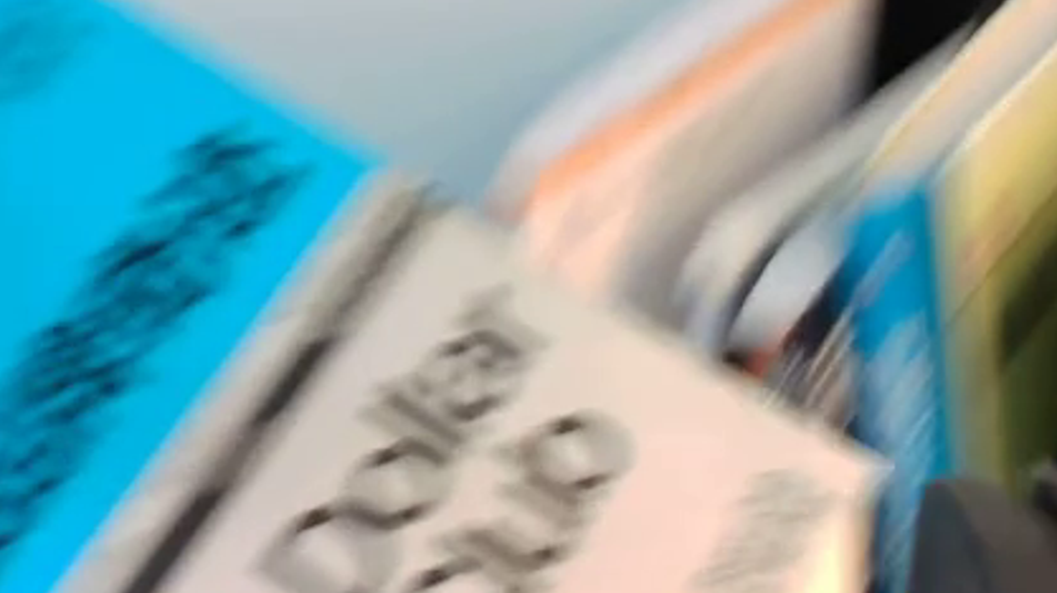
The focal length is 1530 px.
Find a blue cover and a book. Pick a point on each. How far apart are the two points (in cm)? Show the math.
Blue cover: pixel (893, 295), depth ≈ 38.6 cm
Book: pixel (607, 188), depth ≈ 43.7 cm
Offset in the image plane ≈ 7.0 cm
Depth offset = 43.7 - 38.6 = 5.1 cm
Straight-line distance = sqrt(offset in the image plane^2 + depth offset^2) = sqrt(7.0^2 + 5.1^2) = 8.7 cm
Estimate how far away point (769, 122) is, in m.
0.50
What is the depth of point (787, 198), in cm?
44.7
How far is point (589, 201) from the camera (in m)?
0.43
